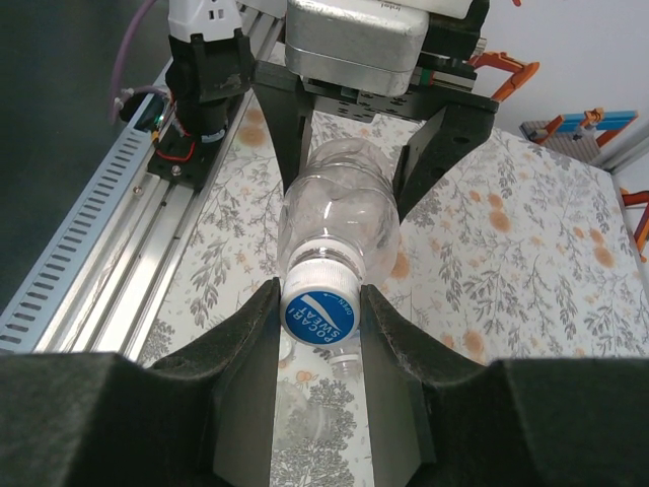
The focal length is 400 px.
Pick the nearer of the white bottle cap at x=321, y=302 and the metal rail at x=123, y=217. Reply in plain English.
The white bottle cap is the nearer one.

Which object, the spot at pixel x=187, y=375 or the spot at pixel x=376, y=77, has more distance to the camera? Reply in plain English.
I think the spot at pixel x=376, y=77.

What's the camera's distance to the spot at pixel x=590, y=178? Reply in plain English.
It's 774 mm away.

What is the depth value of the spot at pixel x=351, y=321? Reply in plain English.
Its depth is about 139 mm.

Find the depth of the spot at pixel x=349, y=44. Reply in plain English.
I'd estimate 119 mm.

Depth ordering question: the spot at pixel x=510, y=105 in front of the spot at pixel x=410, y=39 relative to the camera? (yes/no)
No

